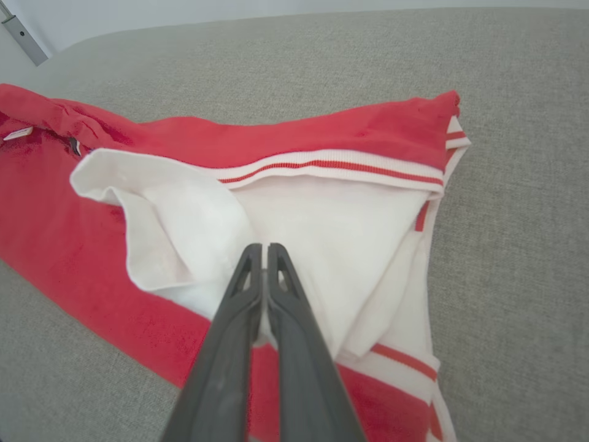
Query: Estimate the real-world distance between the spot at <84, 355> and the spot at <107, 48>. No need to be exact.
Result: 42 centimetres.
Query: Estimate the real-world distance between the spot at <118, 250> and the spot at <121, 423>. No need to be exact.
Result: 9 centimetres.
Query: Estimate the real-world distance between the spot at <154, 312> and the spot at <27, 277>. No need to be exact.
Result: 10 centimetres.
